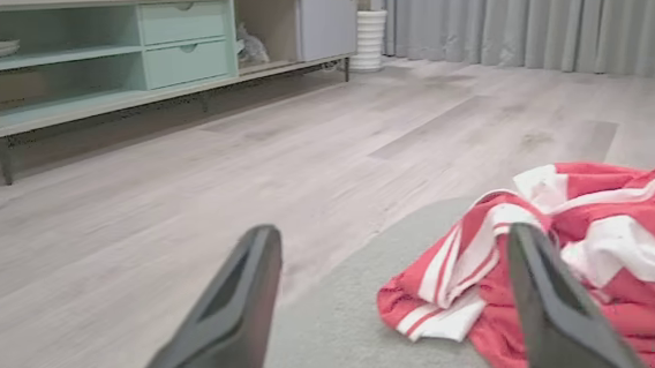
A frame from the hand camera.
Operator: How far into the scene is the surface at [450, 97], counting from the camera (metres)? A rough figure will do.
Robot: Roughly 2.81 metres
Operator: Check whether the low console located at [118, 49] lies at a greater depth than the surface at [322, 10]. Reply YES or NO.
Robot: NO
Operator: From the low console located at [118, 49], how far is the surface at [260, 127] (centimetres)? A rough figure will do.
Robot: Roughly 57 centimetres
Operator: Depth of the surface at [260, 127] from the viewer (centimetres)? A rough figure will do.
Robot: Roughly 228 centimetres
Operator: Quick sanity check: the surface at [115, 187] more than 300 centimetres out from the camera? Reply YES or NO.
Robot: NO
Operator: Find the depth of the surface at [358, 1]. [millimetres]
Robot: Roughly 3455 millimetres
